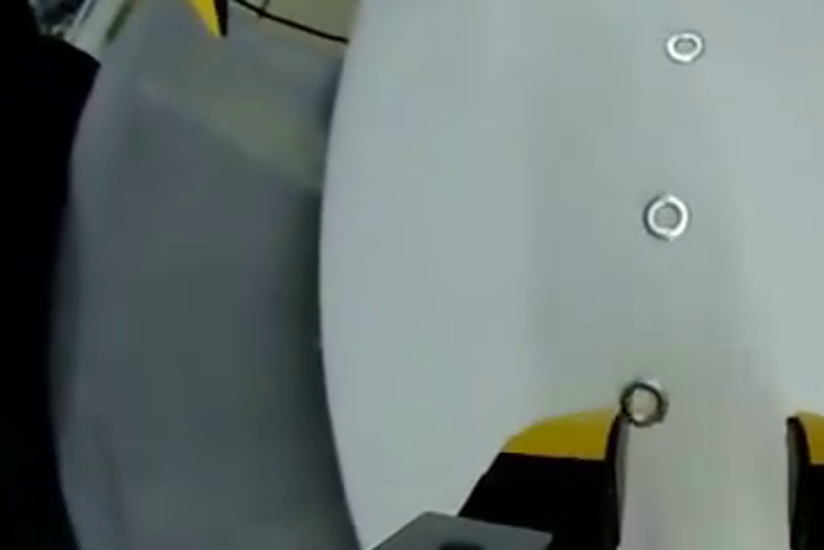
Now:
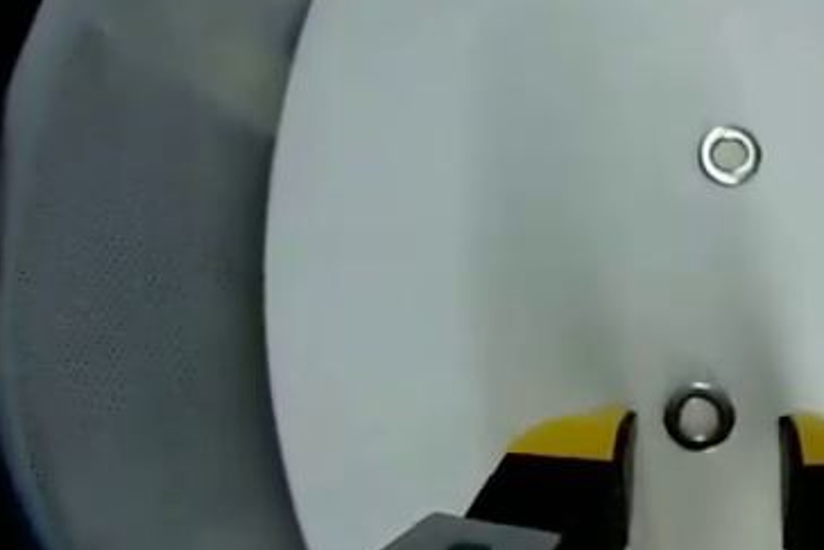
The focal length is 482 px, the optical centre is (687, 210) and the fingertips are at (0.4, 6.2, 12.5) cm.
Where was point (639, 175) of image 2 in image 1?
[603, 233]
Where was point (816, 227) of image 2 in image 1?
[731, 268]
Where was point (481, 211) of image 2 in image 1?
[490, 259]
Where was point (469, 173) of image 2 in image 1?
[481, 229]
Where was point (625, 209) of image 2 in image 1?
[594, 258]
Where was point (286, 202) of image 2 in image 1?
[335, 251]
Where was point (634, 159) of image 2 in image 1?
[599, 221]
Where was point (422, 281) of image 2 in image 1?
[451, 311]
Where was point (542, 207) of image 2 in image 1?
[534, 256]
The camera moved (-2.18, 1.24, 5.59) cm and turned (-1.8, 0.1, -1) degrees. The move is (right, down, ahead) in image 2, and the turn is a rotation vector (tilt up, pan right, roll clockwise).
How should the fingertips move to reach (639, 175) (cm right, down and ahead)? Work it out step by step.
Same point in image 1: (603, 233)
Lens distortion: small
Without the rotation = (603, 233) rotated by (1.8, -0.1, 1) degrees = (602, 216)
Shift in y = 216 − 175 = 41 px
Pixels from centre = 216 − 210 = 6 px
Depth = (focal length × move down − pixels from centre × move ahead) / shift = (482 × 1.24 − 6 × 5.59) / 41 = (597.68 − 33.54) / 41 = 564.14 / 41 = 13.8 cm
Right of the camera = (x − centre x) × depth / focal length = (639 − 687) × 13.8 / 482 = -1.4 cm
Down from the camera = (y − centre y) × depth / focal length = (175 − 210) × 13.8 / 482 = -1.0 cm
From the fingertips = (right, down, depth) − fingertips = (-1.4, -1.0, 13.8) − (0.4, 6.2, 12.5) = (-1.8, -7.2, 1.3) cm
If I closed now, would that point be between the fingertips? no
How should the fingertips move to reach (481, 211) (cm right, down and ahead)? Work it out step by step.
Same point in image 1: (490, 259)
Lens distortion: too large to triangulate
Depth ≈ 14.0 cm
Right of the camera ≈ -6.4 cm
Down from the camera ≈ 0.0 cm
From the fingertips = (right, down, depth) − fingertips = (-6.4, 0.0, 14.0) − (0.4, 6.2, 12.5) = (-6.8, -6.2, 1.5) cm
If I closed now, would that point be between the fingertips? no
